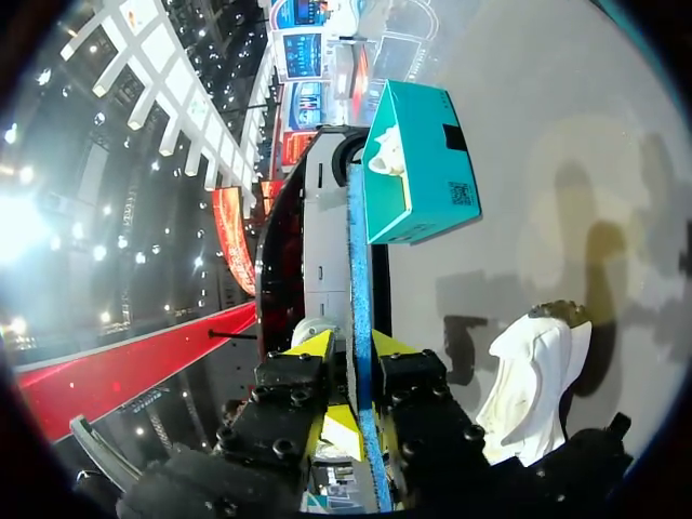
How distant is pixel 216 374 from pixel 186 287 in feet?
9.498

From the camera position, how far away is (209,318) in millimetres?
5542

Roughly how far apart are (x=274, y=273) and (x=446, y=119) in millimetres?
2594

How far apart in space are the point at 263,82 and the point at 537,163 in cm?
923.7

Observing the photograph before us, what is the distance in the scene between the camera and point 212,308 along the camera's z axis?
5.955 metres

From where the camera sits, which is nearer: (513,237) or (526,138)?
(526,138)

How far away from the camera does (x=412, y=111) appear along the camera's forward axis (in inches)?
14.38

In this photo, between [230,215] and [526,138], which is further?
[230,215]

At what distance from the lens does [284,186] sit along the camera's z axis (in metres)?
2.672

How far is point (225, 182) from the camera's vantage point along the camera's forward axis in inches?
252.26

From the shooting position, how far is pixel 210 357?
545.0 cm

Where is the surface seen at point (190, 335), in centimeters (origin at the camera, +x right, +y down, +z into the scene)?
(-431.3, 233.7, 474.8)

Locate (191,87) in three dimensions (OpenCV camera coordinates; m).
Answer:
(-4.504, -4.587, 4.054)

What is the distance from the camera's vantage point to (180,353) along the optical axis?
4.225m

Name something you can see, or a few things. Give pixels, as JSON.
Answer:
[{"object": "white shoe", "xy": [529, 378]}, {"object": "insole", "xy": [360, 269]}]

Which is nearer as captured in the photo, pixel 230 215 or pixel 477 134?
pixel 477 134

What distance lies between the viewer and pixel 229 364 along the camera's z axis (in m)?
5.624

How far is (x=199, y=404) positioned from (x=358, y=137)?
310.20 inches
